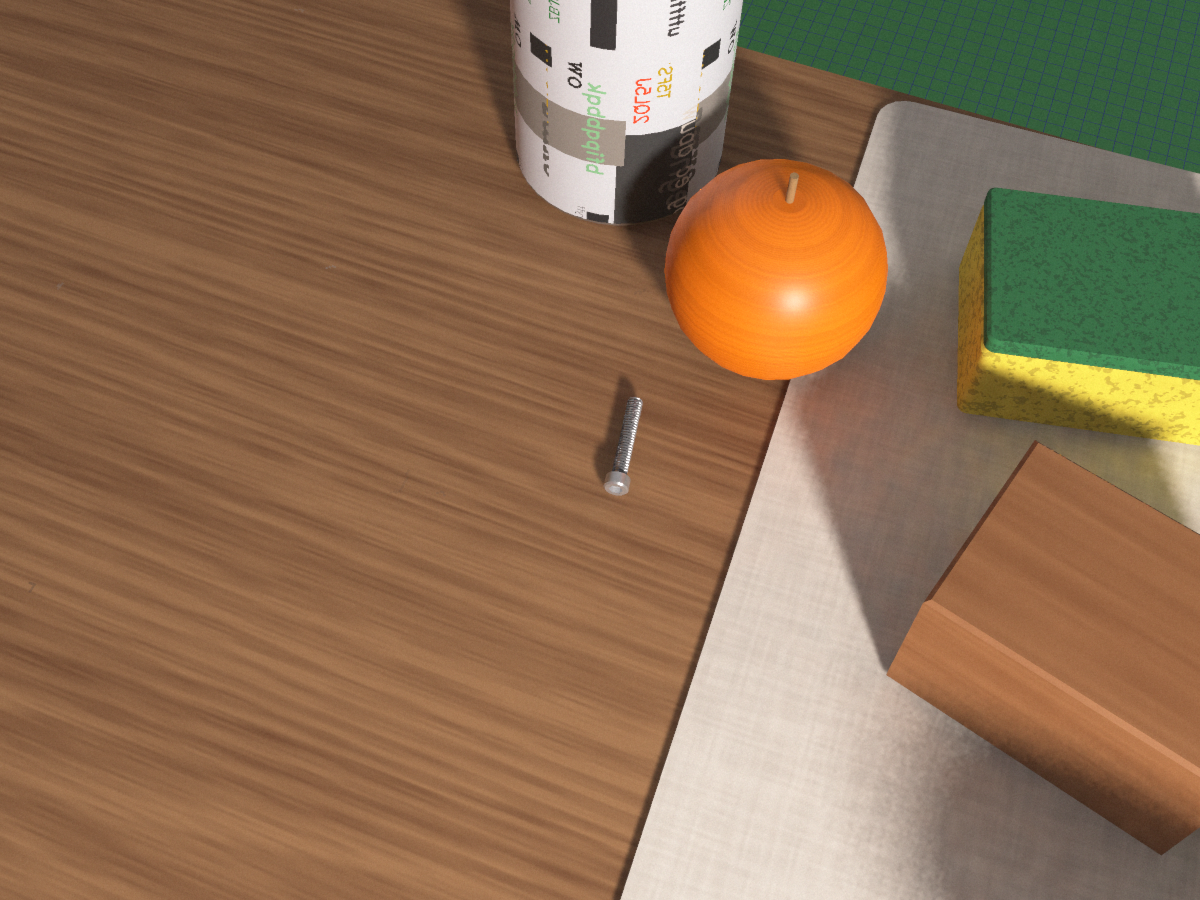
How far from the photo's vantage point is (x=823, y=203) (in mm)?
396

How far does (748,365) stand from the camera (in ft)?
1.343

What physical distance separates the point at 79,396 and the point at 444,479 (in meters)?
0.121

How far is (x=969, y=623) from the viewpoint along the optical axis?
0.339 metres

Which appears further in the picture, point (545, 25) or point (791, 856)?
point (545, 25)

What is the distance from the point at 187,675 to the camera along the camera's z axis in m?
0.382

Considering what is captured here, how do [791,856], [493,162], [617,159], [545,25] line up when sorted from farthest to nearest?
[493,162] > [617,159] > [545,25] > [791,856]

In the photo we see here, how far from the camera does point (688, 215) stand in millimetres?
409

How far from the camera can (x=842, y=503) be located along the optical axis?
0.414 metres

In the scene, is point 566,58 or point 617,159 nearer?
point 566,58

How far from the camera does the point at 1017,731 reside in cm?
35.9

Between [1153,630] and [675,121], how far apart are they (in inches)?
8.29

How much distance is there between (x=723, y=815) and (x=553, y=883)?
0.159ft

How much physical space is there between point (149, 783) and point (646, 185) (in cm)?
24.2

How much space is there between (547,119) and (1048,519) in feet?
0.663

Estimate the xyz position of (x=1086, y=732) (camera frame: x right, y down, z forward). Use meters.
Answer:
(0.121, 0.071, 0.338)

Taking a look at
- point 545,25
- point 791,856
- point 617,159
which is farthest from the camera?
point 617,159

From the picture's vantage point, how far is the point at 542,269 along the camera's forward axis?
1.518 ft

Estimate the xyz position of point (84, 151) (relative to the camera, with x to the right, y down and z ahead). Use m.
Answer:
(-0.185, -0.107, 0.487)

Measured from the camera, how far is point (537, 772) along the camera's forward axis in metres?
0.369

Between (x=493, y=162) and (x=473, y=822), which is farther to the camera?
(x=493, y=162)

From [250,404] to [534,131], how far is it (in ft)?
0.424

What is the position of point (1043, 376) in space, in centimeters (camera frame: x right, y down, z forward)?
(13.4, -2.2, 40.8)
